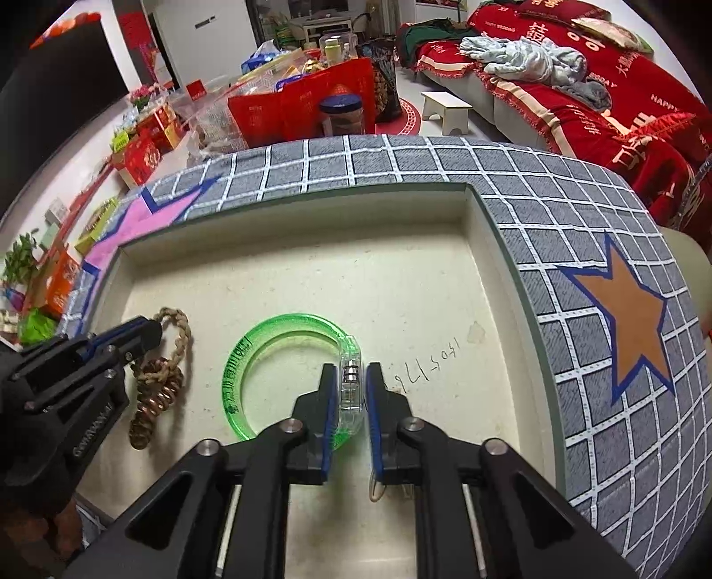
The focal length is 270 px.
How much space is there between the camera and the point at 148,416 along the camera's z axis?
114 mm

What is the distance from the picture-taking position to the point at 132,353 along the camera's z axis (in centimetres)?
12.0

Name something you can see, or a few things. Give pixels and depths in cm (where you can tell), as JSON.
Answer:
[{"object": "orange star", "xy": [632, 321]}, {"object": "braid", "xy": [180, 339], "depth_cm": 14.9}, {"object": "translucent green bangle", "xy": [236, 370]}]

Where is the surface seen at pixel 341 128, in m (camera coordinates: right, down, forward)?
(-0.014, -0.375, 0.500)

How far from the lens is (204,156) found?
56.8 cm

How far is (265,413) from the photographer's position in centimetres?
13.0

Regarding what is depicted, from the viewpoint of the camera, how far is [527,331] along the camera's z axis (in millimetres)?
111

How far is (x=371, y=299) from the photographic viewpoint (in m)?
0.157

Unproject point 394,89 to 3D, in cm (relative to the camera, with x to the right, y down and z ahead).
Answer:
(13.5, -62.7, 61.1)

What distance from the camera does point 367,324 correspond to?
0.490 ft

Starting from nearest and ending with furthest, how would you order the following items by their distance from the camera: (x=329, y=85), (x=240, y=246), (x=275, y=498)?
1. (x=275, y=498)
2. (x=240, y=246)
3. (x=329, y=85)

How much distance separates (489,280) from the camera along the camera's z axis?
147mm

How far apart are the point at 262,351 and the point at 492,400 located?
12.7 centimetres

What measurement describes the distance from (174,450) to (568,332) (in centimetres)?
25.5

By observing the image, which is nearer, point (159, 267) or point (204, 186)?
point (159, 267)

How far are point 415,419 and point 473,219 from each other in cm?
13.5

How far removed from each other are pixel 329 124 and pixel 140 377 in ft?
1.868

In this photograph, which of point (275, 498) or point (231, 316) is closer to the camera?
point (275, 498)
